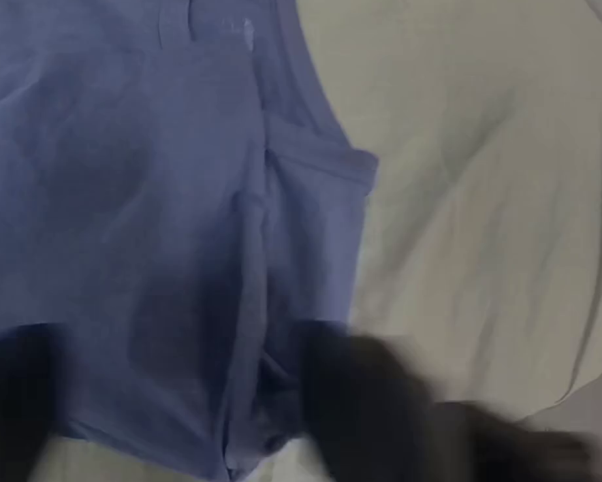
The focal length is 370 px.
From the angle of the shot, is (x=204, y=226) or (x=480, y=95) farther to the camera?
(x=480, y=95)

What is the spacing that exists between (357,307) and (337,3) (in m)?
0.184

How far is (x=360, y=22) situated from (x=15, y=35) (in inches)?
9.93

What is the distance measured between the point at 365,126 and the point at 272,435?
0.150 meters

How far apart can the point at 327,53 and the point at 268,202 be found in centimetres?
9.2

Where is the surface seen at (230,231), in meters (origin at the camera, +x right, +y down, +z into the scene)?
(-0.034, -0.004, 0.179)

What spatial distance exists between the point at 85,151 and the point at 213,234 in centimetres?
9.0

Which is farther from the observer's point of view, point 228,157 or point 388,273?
point 228,157

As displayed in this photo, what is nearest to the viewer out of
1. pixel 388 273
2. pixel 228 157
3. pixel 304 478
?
pixel 304 478

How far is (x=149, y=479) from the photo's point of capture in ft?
0.408

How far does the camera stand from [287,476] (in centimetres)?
13.5

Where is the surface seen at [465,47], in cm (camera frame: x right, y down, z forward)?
(11.9, -11.8, 21.8)

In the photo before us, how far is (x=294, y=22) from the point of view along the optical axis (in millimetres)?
198

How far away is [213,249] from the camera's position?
17.7 cm

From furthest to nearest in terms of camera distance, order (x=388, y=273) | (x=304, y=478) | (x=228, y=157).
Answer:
(x=228, y=157), (x=388, y=273), (x=304, y=478)

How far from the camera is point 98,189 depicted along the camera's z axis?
0.581 ft

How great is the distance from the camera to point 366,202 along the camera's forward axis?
0.170 m

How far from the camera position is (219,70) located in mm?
197

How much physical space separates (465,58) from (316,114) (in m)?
0.121

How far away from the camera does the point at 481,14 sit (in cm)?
23.6

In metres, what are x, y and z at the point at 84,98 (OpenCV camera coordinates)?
(-0.127, -0.084, 0.183)

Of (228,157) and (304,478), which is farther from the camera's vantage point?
(228,157)

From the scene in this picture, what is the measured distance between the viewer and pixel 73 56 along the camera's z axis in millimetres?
186
